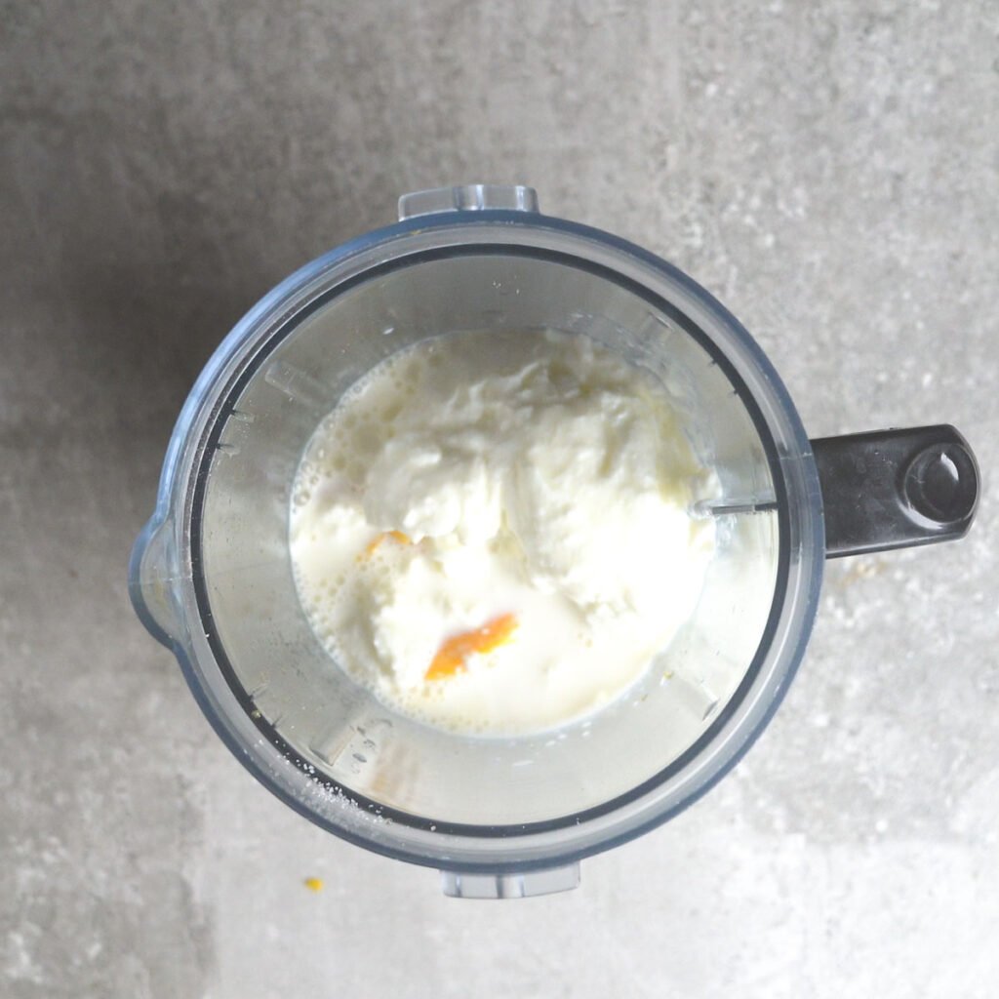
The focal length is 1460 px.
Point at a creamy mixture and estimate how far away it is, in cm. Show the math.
Location: (500, 530)
Edge pixels: (299, 595), (696, 460)
Apparent size = sqrt((696 - 299)^2 + (595 - 460)^2) = 419 px
Real size: about 10.6 cm
Depth = focal length * real size / apparent size = 1460 * 10.6 / 419 = 36.9 cm
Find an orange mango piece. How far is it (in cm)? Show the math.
Location: (469, 647)
Edge pixels: (423, 677), (515, 618)
Apparent size = sqrt((515 - 423)^2 + (677 - 618)^2) = 109 px
Real size: about 2.8 cm
Depth = focal length * real size / apparent size = 1460 * 2.8 / 109 = 37.5 cm
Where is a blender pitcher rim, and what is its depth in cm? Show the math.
Location: (531, 220)
Edge pixels: (220, 345), (810, 620)
Apparent size = sqrt((810 - 220)^2 + (620 - 345)^2) = 651 px
Real size: about 15.0 cm
Depth = focal length * real size / apparent size = 1460 * 15.0 / 651 = 33.6 cm
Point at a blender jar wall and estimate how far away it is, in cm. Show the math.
Location: (280, 754)
Edge pixels: (135, 575), (819, 509)
Apparent size = sqrt((819 - 135)^2 + (575 - 509)^2) = 687 px
Real size: about 16.0 cm
Depth = focal length * real size / apparent size = 1460 * 16.0 / 687 = 34.0 cm
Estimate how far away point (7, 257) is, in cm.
41.4
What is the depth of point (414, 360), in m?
0.385
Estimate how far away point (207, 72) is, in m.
0.409
